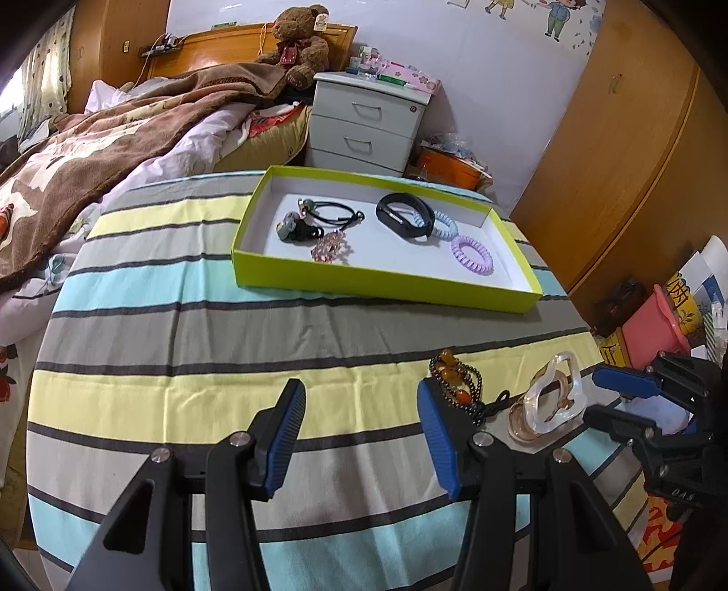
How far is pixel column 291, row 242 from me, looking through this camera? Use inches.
Approx. 9.4 in
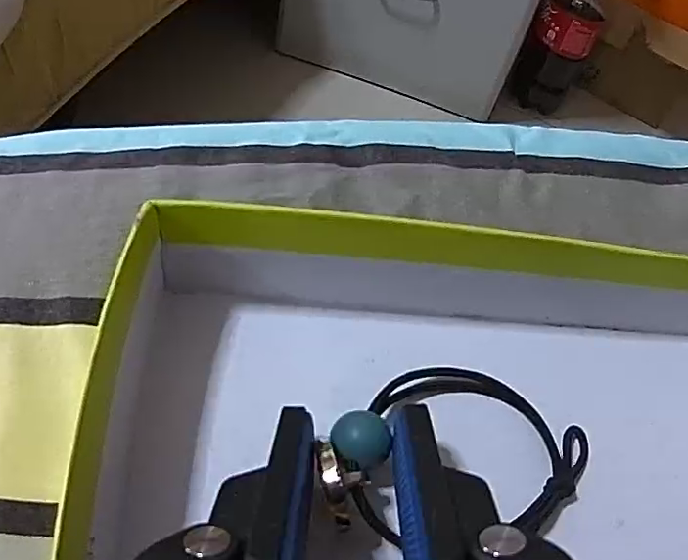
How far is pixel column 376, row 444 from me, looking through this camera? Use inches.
Approx. 4.8 in
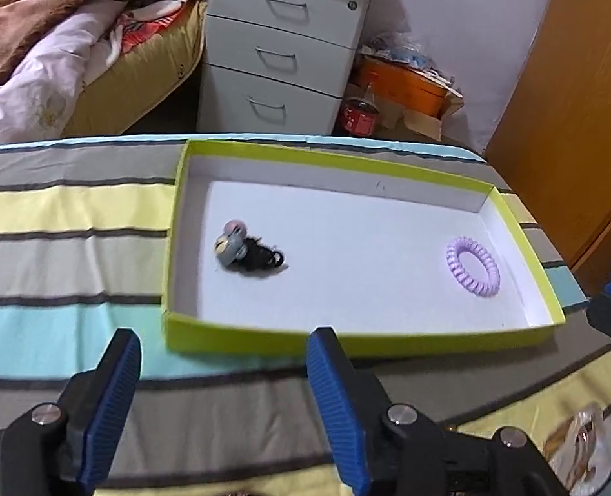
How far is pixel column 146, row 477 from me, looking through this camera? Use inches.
Approx. 5.8 in
